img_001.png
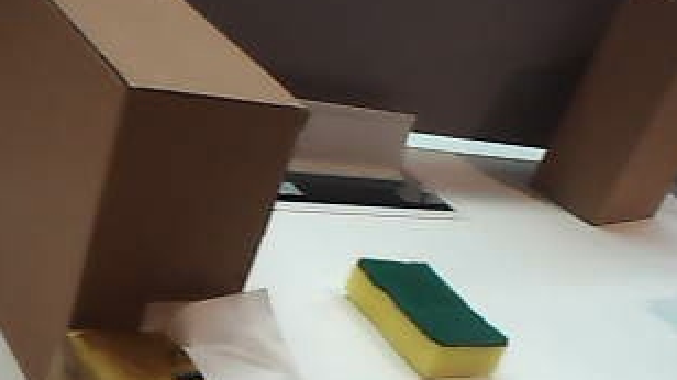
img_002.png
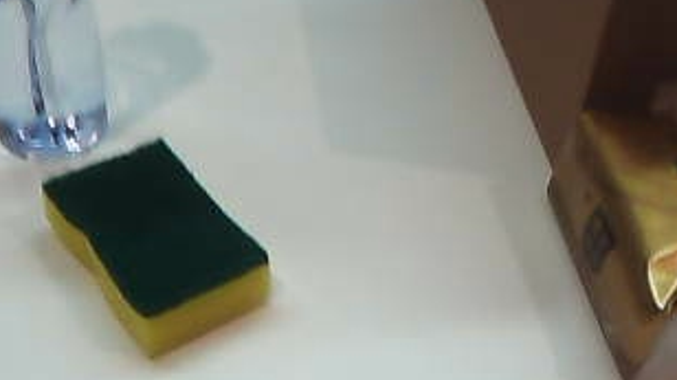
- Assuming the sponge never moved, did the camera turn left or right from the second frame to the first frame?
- Left
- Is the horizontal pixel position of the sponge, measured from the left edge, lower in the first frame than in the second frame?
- No
